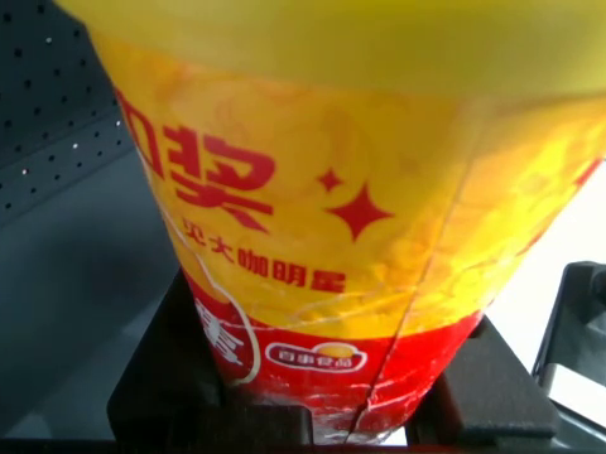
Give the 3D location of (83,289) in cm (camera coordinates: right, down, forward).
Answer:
(-17.8, 5.1, 32.5)

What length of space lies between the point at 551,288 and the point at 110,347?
1.676 ft

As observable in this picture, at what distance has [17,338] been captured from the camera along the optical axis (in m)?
0.286

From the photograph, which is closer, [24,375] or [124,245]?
[24,375]

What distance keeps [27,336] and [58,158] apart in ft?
0.522

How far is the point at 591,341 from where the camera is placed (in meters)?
0.505

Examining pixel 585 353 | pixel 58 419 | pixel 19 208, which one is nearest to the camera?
pixel 58 419

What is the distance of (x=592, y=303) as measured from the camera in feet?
1.791

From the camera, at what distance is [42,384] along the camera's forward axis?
0.272 metres

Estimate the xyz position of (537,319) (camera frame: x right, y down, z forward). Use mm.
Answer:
(273, 109, 501)

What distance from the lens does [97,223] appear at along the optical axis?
1.216 feet

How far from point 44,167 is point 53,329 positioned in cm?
14.6

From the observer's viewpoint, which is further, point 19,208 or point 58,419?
point 19,208

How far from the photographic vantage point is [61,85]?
0.320 metres

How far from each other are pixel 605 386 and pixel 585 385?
0.026m

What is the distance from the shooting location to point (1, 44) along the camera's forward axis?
0.260 metres

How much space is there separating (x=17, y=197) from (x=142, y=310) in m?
0.150

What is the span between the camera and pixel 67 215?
0.367 meters

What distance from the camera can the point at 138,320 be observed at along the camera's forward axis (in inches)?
12.59

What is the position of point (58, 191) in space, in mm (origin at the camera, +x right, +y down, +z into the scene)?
(-232, -34, 378)

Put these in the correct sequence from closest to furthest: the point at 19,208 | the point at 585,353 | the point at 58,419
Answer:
1. the point at 58,419
2. the point at 19,208
3. the point at 585,353

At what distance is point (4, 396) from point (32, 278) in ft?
0.311

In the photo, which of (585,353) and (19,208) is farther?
(585,353)
